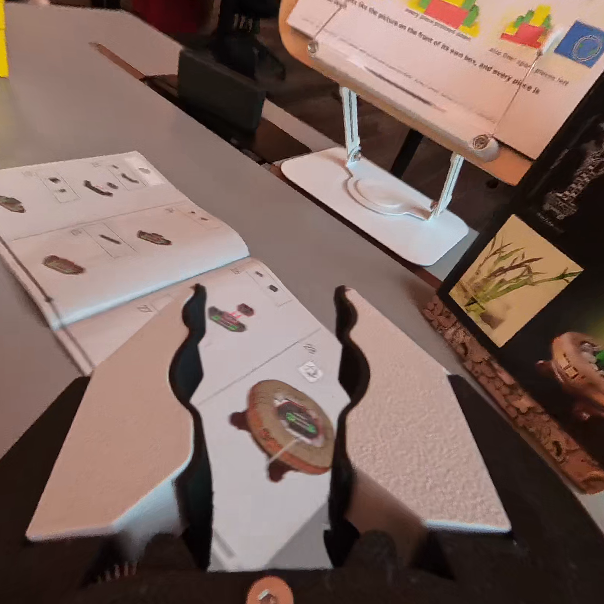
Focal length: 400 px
(1) What depth would a depth sensor at the camera report for point [80, 173]? Answer in centimetres. No need to be exact.
Solution: 38 cm.
(2) What depth would a depth sensor at the camera report for point [385, 193]? Answer in centimetres. No need to be exact.
Solution: 54 cm.
(3) What depth would a depth sensor at the camera report for point [209, 114]? Answer in centimetres. No need to be exact.
Solution: 57 cm.
(4) What depth would a depth sensor at the camera report for point [193, 158]? Answer in centimetres. No need to be exact.
Solution: 47 cm.
(5) What depth would a depth sensor at the camera report for point [96, 202]? Answer in centimetres. No need to be exact.
Solution: 36 cm.
(6) What depth would a depth sensor at the camera report for point [292, 446]? Answer in centimetres. No need to be exact.
Solution: 26 cm.
(7) From point [96, 202], how far is point [292, 446]? Answer in centimetres. No need to be exact.
Solution: 28 cm.
